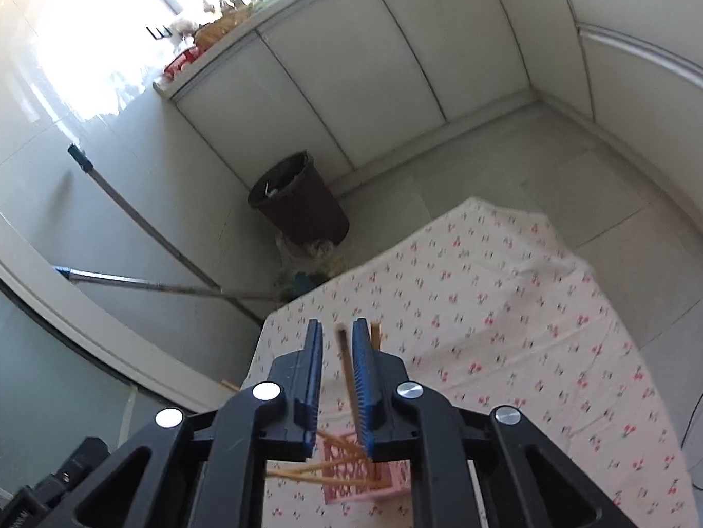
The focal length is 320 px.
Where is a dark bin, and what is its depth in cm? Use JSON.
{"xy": [303, 208], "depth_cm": 96.9}
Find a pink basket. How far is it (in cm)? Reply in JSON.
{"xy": [394, 473], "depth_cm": 22.5}
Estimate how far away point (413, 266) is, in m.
0.496
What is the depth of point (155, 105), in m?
0.853
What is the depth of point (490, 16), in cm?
76.0
